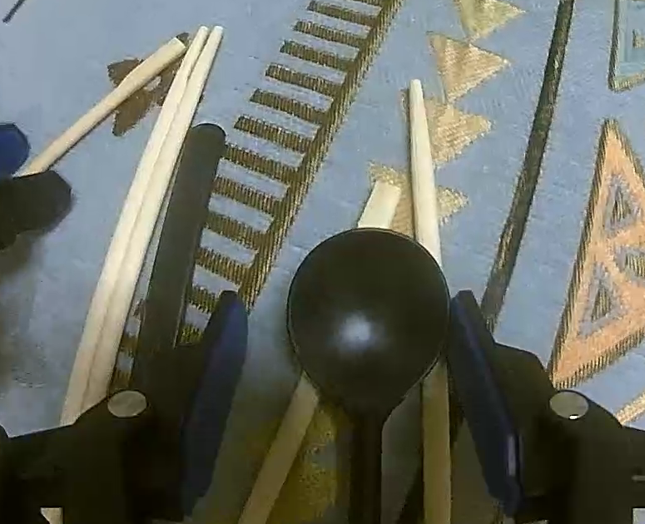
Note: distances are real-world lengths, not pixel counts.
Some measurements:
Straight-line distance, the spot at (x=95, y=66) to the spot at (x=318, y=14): 86 mm.
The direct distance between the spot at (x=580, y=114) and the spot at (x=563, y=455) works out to 114 mm.
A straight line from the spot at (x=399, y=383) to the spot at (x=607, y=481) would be 58 mm long.
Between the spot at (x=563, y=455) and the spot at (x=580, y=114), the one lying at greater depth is the spot at (x=580, y=114).
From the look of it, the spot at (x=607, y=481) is 62 mm from the camera.
